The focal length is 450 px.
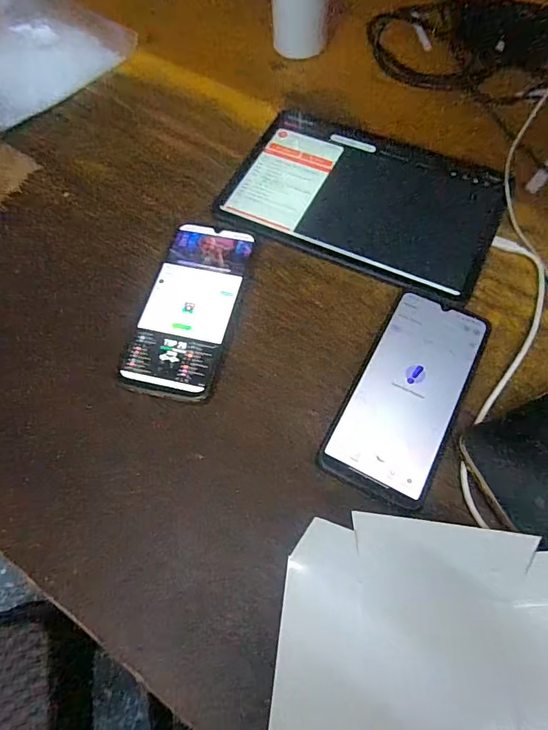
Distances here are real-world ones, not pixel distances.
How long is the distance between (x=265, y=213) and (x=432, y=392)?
22.6cm

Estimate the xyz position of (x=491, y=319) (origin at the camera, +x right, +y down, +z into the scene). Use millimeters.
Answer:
(180, -38, 370)

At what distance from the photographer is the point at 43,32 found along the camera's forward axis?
0.53 metres

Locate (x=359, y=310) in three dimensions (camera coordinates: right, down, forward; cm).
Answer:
(7.3, -4.6, 38.0)

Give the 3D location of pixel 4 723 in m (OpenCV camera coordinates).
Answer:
(-0.309, 0.411, 0.513)

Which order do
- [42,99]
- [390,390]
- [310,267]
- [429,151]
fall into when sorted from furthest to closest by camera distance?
[42,99], [429,151], [310,267], [390,390]

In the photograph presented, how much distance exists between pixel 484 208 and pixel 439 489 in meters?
0.27

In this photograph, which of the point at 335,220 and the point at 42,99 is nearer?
the point at 335,220

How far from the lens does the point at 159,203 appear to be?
44.6 cm

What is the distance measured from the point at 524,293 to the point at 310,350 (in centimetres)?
18.9

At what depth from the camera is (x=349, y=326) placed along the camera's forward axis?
0.37 meters

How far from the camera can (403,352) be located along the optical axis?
13.89 inches

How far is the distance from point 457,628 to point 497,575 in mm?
39

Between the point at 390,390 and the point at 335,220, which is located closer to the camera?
the point at 390,390

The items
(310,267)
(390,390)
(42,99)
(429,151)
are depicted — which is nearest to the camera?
(390,390)

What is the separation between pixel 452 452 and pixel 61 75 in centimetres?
57.4

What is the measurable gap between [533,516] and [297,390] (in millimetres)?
183

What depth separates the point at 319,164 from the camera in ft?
1.46

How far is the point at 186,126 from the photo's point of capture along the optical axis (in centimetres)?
47.8

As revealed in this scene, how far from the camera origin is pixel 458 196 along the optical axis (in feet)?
1.38

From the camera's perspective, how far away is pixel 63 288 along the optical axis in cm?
40.7

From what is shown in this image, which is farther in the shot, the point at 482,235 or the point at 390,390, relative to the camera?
the point at 482,235

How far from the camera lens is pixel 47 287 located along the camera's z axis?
407 millimetres
